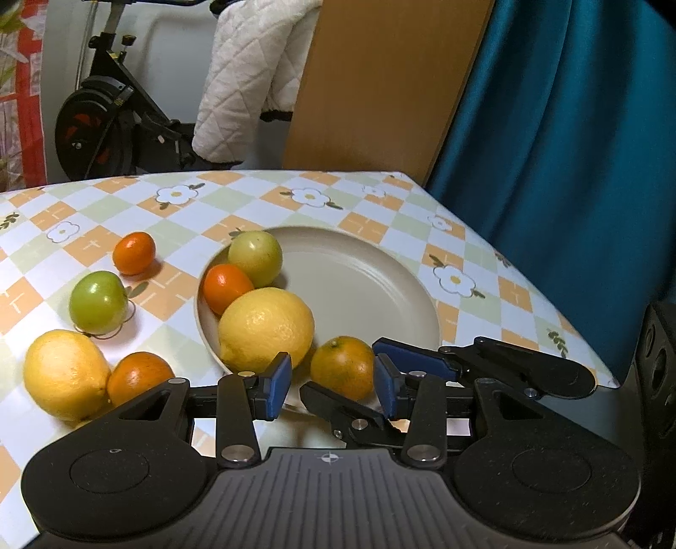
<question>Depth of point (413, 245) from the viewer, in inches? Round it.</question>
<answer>It's 16 in away.</answer>
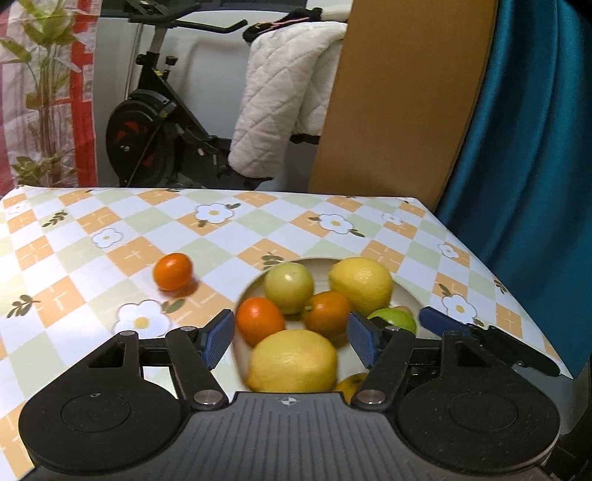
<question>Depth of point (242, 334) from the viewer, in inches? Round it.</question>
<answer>It's 8 in away.</answer>
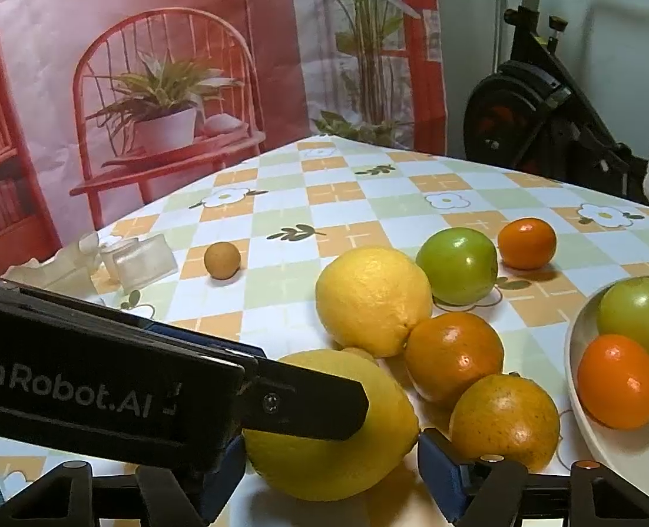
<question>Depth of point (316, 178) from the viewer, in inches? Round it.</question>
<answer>It's 20 in away.</answer>
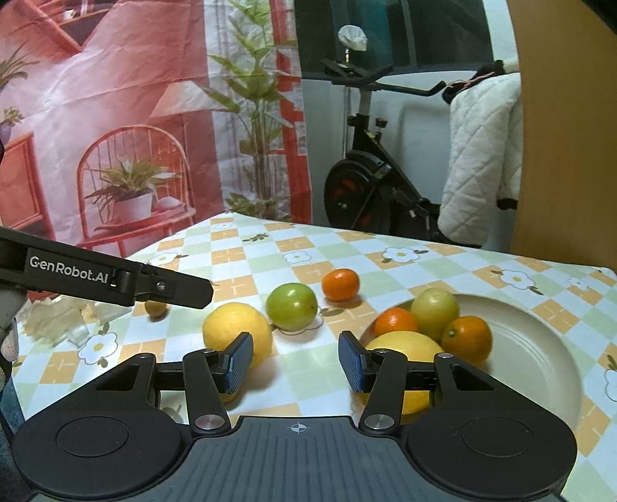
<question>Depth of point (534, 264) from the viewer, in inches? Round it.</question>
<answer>It's 13 in away.</answer>
